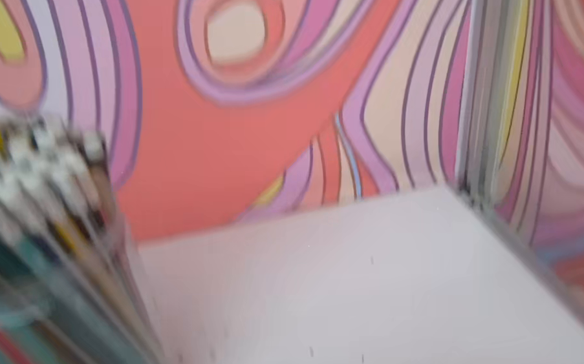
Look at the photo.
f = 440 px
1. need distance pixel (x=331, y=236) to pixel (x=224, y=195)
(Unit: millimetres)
Around 132 millimeters.
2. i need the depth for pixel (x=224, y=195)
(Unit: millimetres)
Around 497 millimeters.
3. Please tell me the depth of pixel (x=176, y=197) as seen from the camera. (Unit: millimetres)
Around 493 millimeters.
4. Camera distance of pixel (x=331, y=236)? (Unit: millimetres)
Around 441 millimeters.
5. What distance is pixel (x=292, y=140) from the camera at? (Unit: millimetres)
Around 479 millimeters.
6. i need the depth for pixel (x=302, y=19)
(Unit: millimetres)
Around 431 millimeters.
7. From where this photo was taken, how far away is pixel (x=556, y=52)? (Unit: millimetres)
Around 372 millimeters.
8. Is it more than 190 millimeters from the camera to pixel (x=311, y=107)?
Yep.
